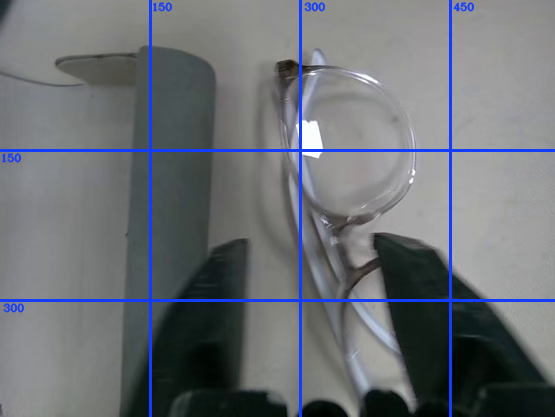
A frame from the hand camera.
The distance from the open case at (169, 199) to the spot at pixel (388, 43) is 4 inches.
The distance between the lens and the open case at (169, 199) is 5 inches.
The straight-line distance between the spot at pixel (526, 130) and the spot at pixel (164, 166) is 5 inches.
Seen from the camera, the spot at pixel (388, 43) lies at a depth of 5 inches.
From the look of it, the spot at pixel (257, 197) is 5 inches from the camera.
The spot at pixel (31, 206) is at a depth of 6 inches.
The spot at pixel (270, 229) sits 5 inches from the camera.
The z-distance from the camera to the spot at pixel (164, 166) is 5 inches.
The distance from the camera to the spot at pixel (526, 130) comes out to 5 inches.
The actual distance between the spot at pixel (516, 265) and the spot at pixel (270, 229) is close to 3 inches.
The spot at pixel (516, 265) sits 5 inches from the camera.
